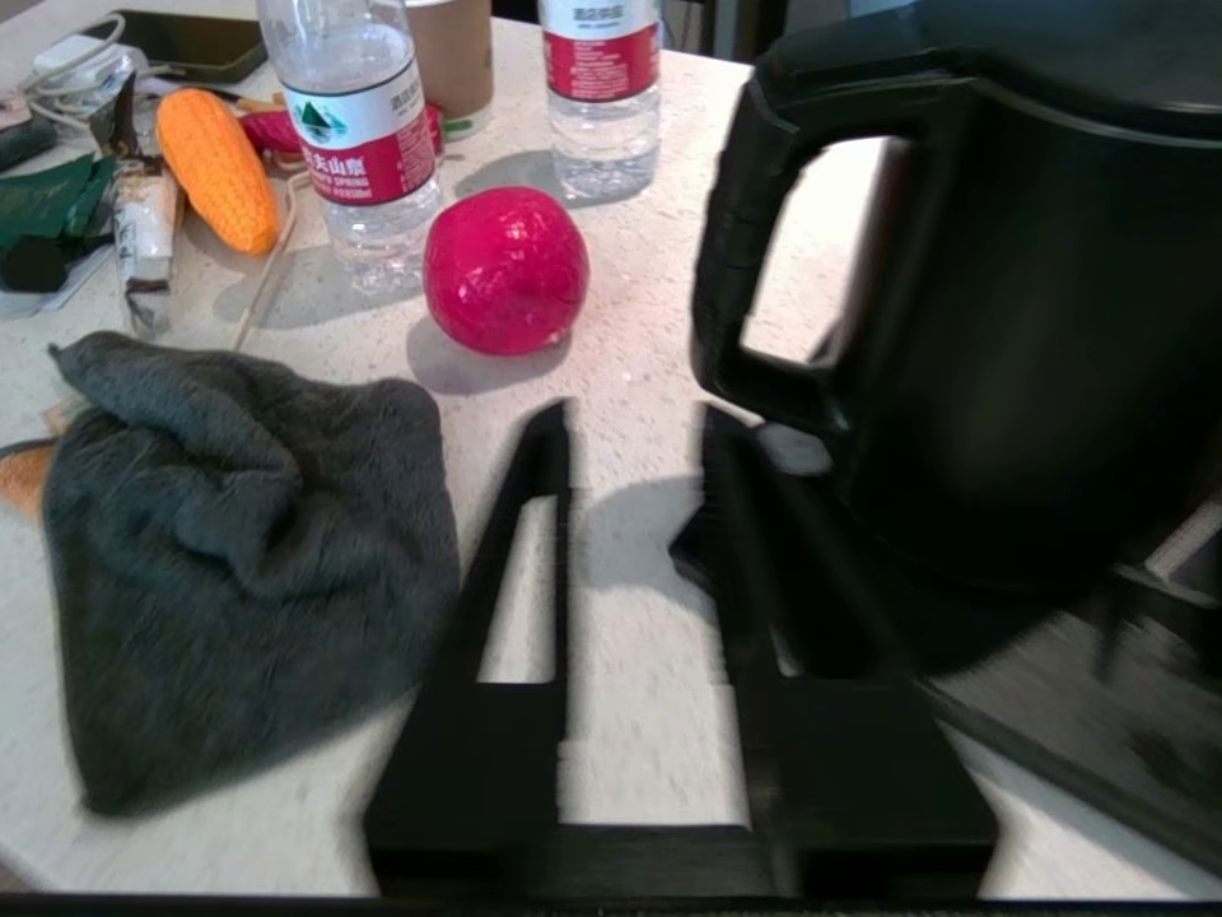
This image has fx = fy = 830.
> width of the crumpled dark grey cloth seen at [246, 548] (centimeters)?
Roughly 17.0 cm.
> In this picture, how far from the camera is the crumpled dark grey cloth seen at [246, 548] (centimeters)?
Roughly 32.5 cm.
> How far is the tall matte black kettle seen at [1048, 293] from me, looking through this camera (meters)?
Approximately 0.232 m.
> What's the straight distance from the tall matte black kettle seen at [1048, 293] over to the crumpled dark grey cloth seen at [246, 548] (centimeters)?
Close to 29.0 cm.
